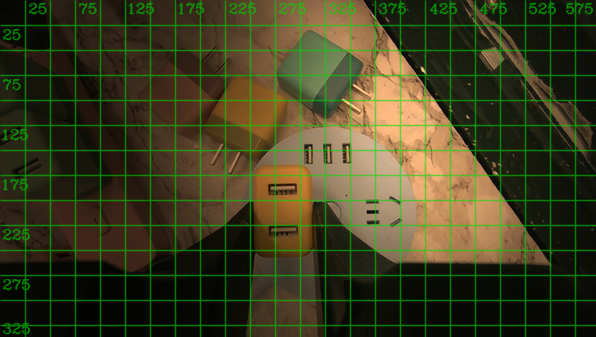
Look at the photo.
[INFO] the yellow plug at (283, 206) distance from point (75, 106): 160 millimetres
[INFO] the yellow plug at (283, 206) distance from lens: 132 millimetres
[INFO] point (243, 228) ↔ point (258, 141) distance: 89 millimetres
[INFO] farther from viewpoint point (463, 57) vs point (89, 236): point (463, 57)
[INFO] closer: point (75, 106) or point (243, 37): point (75, 106)
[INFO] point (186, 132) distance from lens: 200 millimetres
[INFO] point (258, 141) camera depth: 192 millimetres
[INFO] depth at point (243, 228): 113 millimetres
